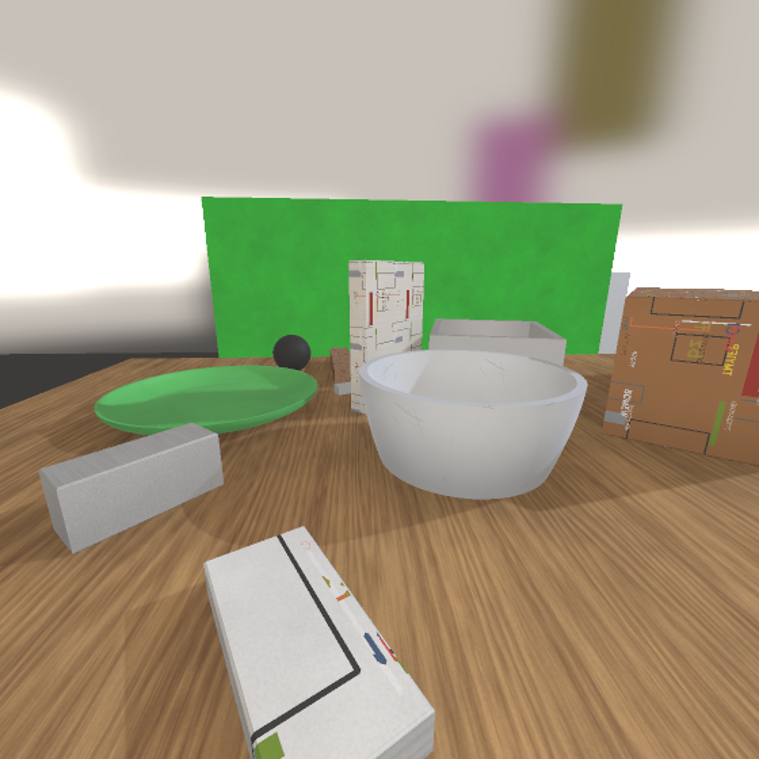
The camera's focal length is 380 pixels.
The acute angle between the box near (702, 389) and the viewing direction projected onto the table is 34°.
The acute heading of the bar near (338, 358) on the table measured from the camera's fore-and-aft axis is 10°.
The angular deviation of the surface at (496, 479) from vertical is 16°.
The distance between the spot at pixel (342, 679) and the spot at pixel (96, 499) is 12 cm.
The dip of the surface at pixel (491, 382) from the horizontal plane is 78°.
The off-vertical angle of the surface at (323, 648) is 90°.
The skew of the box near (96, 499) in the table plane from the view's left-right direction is 53°.
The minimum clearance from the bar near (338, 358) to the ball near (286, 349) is 2 cm.
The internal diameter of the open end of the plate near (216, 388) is 15 cm.
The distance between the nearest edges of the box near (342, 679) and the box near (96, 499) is 6 cm.
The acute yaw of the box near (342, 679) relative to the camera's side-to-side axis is 57°.
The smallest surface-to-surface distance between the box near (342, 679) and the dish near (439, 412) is 6 cm.
